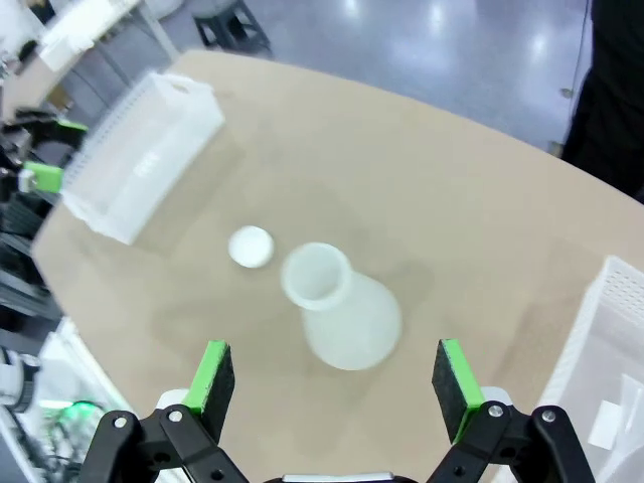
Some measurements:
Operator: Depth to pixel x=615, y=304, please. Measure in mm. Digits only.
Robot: 324
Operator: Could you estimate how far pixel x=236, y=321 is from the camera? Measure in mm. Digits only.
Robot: 435
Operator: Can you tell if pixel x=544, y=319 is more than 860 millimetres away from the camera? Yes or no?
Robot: no
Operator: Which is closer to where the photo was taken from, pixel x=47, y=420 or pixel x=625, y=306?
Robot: pixel x=625, y=306
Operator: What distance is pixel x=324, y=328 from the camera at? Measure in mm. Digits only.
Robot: 280
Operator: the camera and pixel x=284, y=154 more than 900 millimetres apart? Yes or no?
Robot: no
